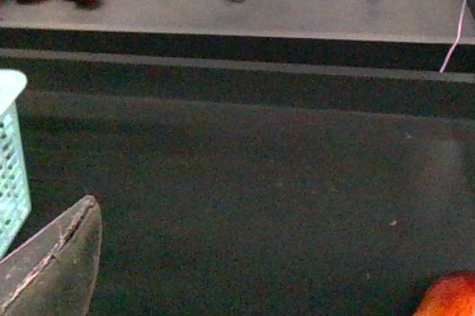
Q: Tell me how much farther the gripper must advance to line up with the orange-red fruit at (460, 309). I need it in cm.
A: 22.7
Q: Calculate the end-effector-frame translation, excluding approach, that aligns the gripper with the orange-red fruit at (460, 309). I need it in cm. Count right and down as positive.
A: [16.7, 31.9]
